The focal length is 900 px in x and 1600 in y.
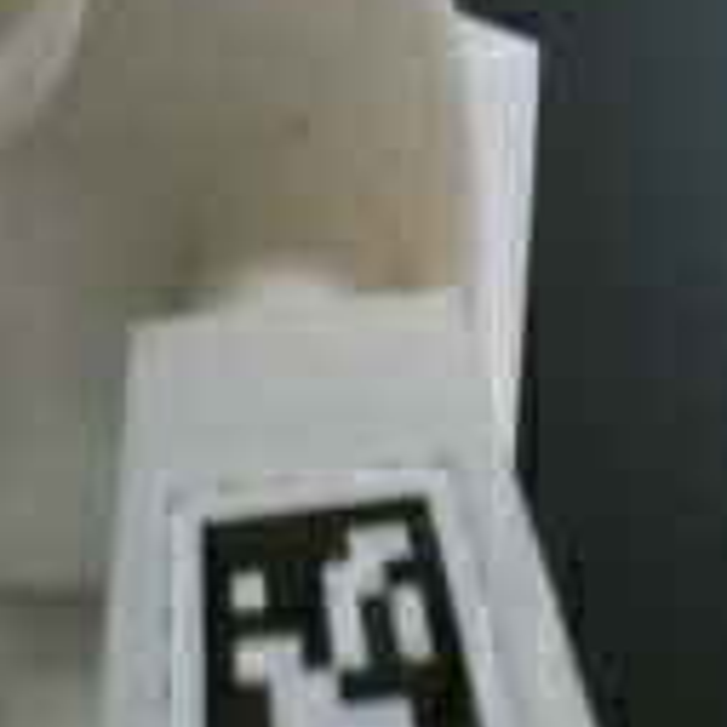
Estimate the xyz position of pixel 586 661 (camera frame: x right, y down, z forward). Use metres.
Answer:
(0.041, 0.031, 0.169)

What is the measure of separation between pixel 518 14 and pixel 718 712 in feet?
0.268

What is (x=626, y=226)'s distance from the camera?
175 millimetres

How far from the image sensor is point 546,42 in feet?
0.569

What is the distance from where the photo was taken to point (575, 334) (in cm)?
17.2

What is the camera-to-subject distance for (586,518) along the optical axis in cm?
17.0

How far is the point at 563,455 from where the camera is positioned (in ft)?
0.558

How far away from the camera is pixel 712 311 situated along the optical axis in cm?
17.8

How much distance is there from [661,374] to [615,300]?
1.2 cm

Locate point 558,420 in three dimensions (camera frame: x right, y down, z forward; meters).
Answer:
(0.035, 0.006, 0.170)

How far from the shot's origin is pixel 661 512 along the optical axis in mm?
174

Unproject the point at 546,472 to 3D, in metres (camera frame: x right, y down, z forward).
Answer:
(0.033, 0.011, 0.169)

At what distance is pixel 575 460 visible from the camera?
17.0 centimetres

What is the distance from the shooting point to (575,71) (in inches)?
6.86
